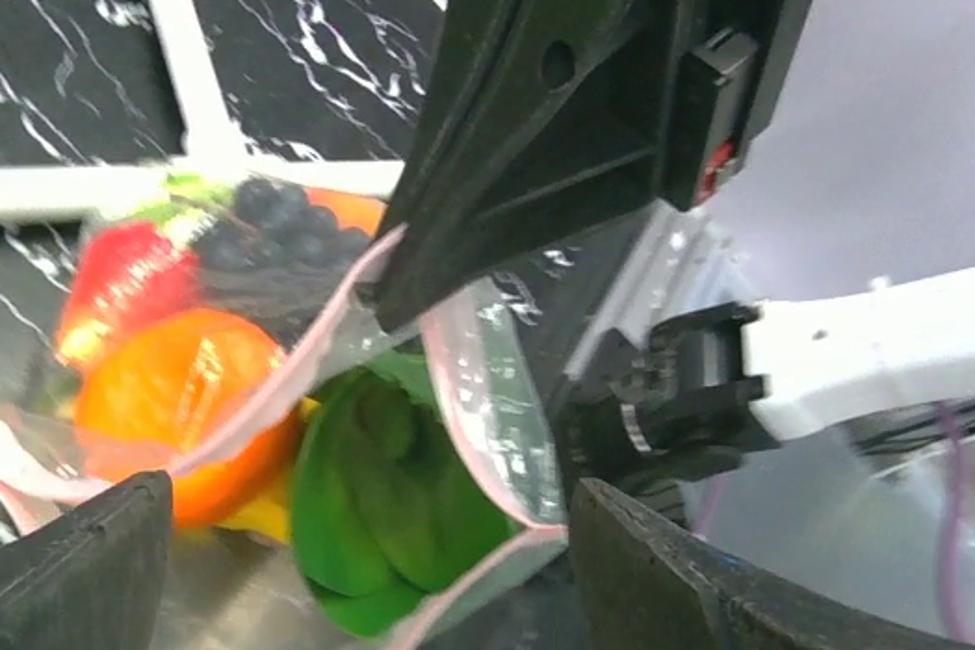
> Would an arrow drawn from the gripper pointing toward the red fruit @ 134,286 aim to the right or left?
(1) left
(2) right
(1)
> If the red fruit @ 134,286 slid sideways at a constant speed, which way, right or left, would get it out of the photo later?
(1) left
(2) right
(2)
> To push the bag @ 233,325 off the farther of the photo's left and right edges, which side of it do I poke, left or right?
(1) right
(2) left
(2)
